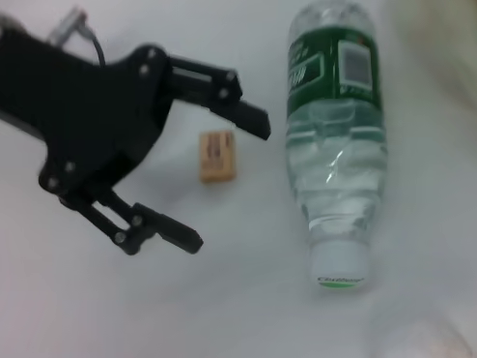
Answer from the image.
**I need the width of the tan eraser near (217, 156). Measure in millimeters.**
24mm

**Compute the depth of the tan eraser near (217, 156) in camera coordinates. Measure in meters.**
The depth is 0.382m.

